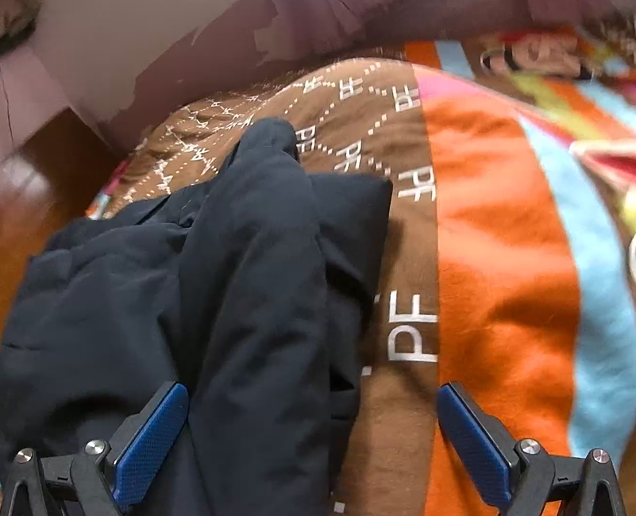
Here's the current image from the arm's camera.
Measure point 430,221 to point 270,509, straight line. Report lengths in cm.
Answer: Straight line: 14.3 cm.
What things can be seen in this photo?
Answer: dark padded garment, colourful patterned bedding, wall, gripper fingers
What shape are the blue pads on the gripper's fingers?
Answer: The blue pads look like slanted rectangles.
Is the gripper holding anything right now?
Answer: No, its two fingers are wide open and nothing is gripped between them.
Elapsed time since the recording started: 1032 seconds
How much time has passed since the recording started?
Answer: 1032 seconds have passed since the recording started.
